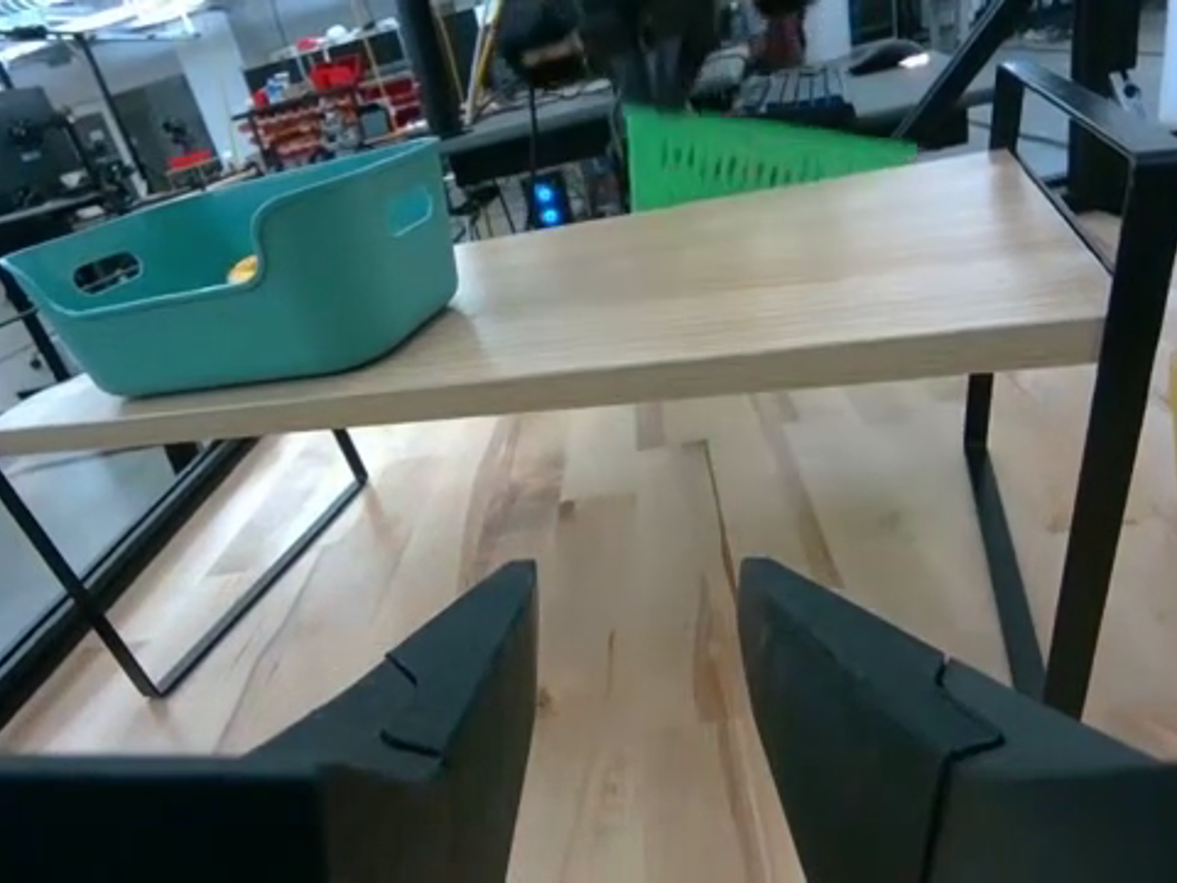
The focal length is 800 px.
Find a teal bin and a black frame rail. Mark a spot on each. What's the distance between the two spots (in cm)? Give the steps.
Teal bin: pixel (167, 329), depth ≈ 27.6 cm
Black frame rail: pixel (1161, 158), depth ≈ 15.7 cm
Difference in the image plane ≈ 25.9 cm
Depth difference = 27.6 - 15.7 = 11.9 cm
Distance = sqrt(difference in the image plane^2 + depth difference^2) = sqrt(25.9^2 + 11.9^2) = 28.5 cm
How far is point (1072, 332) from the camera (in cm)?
17.9
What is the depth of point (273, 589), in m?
0.44
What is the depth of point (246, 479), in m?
0.58
